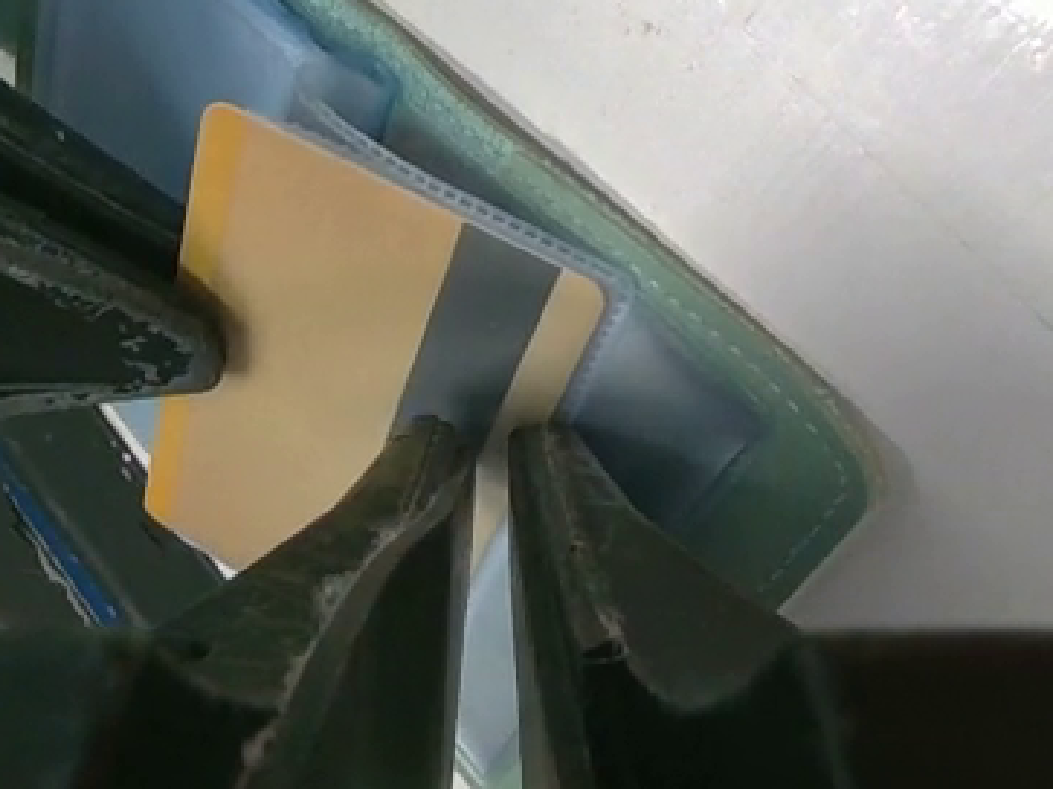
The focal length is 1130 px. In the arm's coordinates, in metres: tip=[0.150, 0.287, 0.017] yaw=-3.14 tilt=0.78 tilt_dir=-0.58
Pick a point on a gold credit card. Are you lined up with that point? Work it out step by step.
Gold credit card: at (375, 308)
Spot straight below the gripper: (502, 450)
Error right in the picture ≈ -0.016 m
Error up in the picture ≈ 0.018 m
Picture right, in the arm's axes = (cos(yaw), sin(yaw)) = (cos(-3.14), sin(-3.14)) = (-1.000, -0.002)
Picture up, in the arm's axes = (-sin(yaw), cos(yaw)) = (0.002, -1.000)
Move = error right × picture right + error up × picture up = -0.016 × (-1.000, -0.002) + 0.018 × (0.002, -1.000) = (0.016, -0.018) m
Goal = tip + move = (0.150, 0.287) + (0.016, -0.018) = (0.166, 0.269) m
Length of the move = √(0.016² + (-0.018)²) = 0.024 m
Lined up (within 0.02 m)? 0.024 ≥ 0.02, so no
